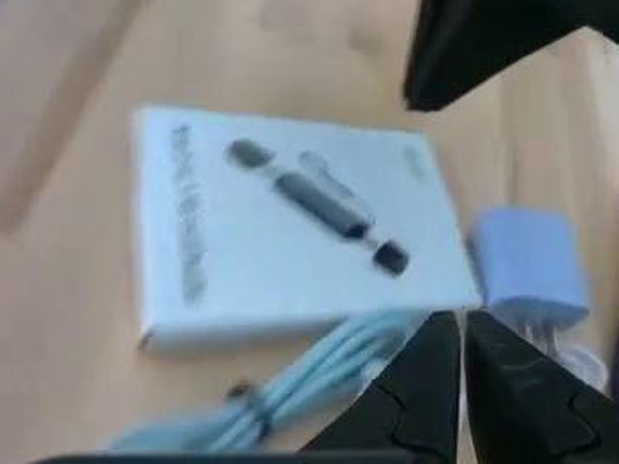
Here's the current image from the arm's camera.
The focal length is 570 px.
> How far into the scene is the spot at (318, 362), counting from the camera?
Looks like 7.3 in.
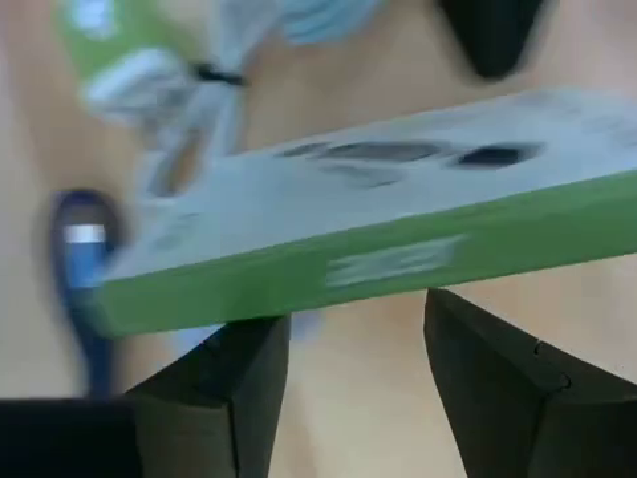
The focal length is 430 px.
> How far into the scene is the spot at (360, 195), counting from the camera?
Looks like 3.2 in.
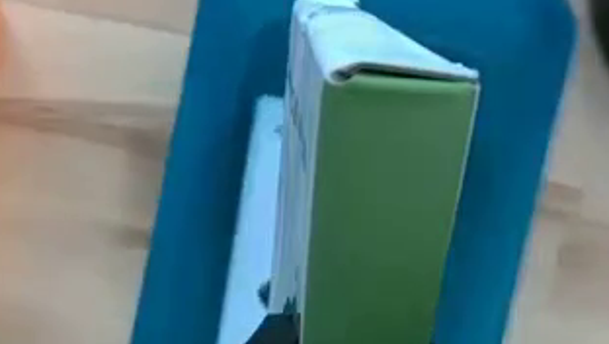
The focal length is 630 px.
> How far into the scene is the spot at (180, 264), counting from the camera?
Looks like 8.7 in.
